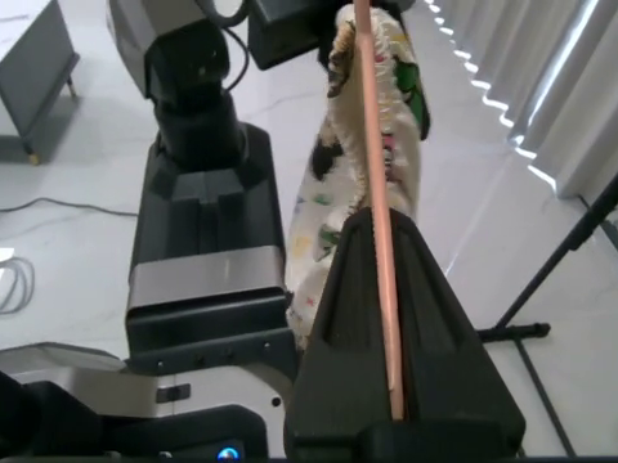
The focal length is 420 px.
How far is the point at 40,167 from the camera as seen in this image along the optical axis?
154.5cm

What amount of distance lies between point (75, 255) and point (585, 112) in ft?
6.441

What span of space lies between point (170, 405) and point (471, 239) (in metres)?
1.422

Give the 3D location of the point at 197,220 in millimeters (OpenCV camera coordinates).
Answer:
(-117, -12, 450)

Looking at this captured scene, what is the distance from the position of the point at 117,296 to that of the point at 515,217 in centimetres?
148.7

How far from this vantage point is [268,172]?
501 millimetres

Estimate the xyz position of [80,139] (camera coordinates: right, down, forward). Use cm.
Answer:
(-87.7, -35.5, 165.6)

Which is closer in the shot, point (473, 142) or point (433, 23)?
point (473, 142)

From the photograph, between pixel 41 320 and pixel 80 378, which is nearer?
pixel 80 378

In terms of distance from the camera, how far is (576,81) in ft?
5.459

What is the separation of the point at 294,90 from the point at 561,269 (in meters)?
1.471

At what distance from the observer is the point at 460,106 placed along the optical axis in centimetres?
218.3

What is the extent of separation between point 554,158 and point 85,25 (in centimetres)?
250.1

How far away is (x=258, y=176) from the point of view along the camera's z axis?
0.491m

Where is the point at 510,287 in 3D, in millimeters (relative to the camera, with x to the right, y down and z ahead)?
(716, 199, 1413)

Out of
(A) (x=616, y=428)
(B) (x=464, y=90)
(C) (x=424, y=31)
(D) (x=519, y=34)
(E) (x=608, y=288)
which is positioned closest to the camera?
(A) (x=616, y=428)

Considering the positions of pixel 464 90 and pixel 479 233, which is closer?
pixel 479 233

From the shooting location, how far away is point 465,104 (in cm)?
218.6

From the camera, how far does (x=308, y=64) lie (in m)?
2.270

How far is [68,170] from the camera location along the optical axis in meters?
1.542

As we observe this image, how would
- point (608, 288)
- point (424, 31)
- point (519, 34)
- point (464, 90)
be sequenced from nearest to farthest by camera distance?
1. point (608, 288)
2. point (519, 34)
3. point (464, 90)
4. point (424, 31)

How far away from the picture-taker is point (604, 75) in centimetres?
150.6

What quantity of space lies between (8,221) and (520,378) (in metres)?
1.674
